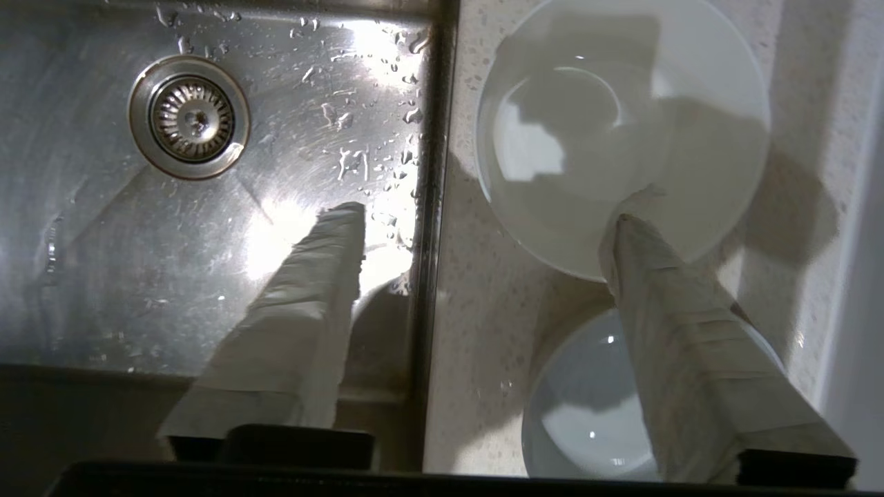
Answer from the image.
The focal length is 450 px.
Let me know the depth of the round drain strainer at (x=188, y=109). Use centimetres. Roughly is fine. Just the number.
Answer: 45
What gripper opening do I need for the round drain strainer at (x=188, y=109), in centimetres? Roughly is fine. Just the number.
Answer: 12
